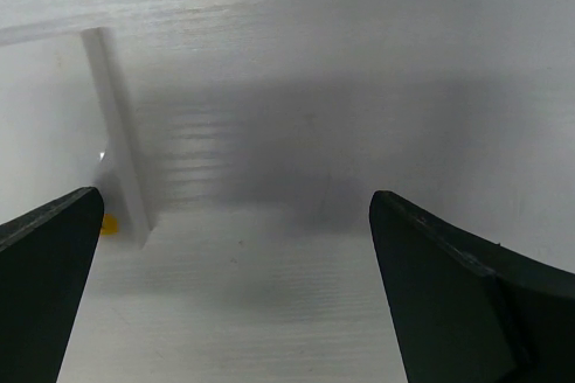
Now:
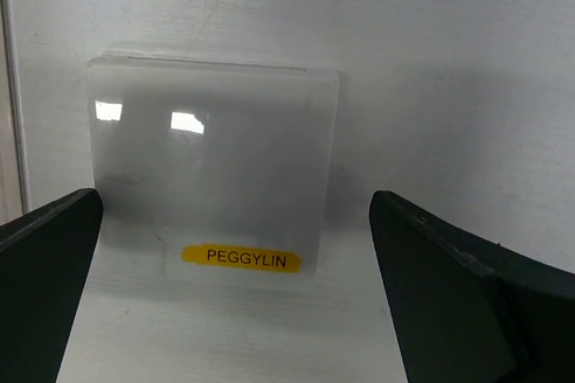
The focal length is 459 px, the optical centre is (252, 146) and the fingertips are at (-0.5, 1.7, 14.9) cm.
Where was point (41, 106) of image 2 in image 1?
out of view
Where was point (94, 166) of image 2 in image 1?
out of view
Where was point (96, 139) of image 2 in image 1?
out of view
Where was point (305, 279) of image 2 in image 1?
[128, 241]
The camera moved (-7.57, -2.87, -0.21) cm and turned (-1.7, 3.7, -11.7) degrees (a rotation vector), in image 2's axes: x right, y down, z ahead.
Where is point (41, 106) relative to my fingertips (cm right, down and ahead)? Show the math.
Same point in image 1: out of view, so can't triangulate
Depth ≈ 15.2 cm
Right of the camera = (x − centre x) × depth ÷ focal length = (41 − 252) × 15.2 ÷ 459 = -7.0 cm
Down from the camera = (y − centre y) × depth ÷ focal length = (106 − 146) × 15.2 ÷ 459 = -1.3 cm
From the fingertips = (right, down, depth) − fingertips = (-7.0, -1.3, 15.2) − (-0.5, 1.7, 14.9) = (-6.5, -3.0, 0.3) cm
Between the fingers? no
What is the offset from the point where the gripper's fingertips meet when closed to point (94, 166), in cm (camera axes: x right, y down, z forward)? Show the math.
Same point in image 1: out of view, so can't triangulate
Depth ≈ 15.0 cm
Right of the camera = (x − centre x) × depth ÷ focal length = (94 − 252) × 15.0 ÷ 459 = -5.2 cm
Down from the camera = (y − centre y) × depth ÷ focal length = (166 − 146) × 15.0 ÷ 459 = 0.7 cm
From the fingertips = (right, down, depth) − fingertips = (-5.2, 0.7, 15.0) − (-0.5, 1.7, 14.9) = (-4.7, -1.0, 0.1) cm
Between the fingers? maybe
